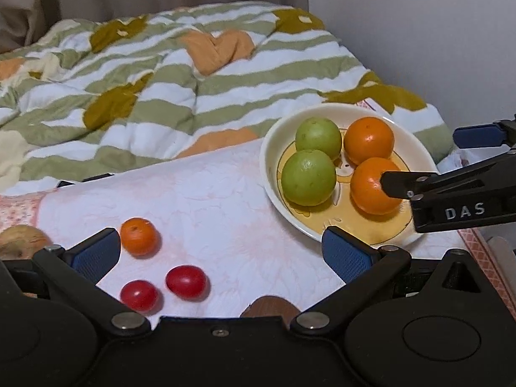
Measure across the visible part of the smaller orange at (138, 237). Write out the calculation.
Actual span: about 3.6 cm
Endpoints: (138, 217), (138, 256)
Span in pixels = 256 - 217 = 39 px
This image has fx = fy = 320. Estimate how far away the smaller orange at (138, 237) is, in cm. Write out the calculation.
Depth = focal length * actual span / span in pixels = 320 * 3.6 / 39 = 29.5 cm
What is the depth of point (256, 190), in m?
0.331
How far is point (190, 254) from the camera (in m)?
0.285
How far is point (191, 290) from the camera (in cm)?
24.3
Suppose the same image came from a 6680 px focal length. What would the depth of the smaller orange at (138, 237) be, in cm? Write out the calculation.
Depth = focal length * actual span / span in pixels = 6680 * 3.6 / 39 = 616.6 cm
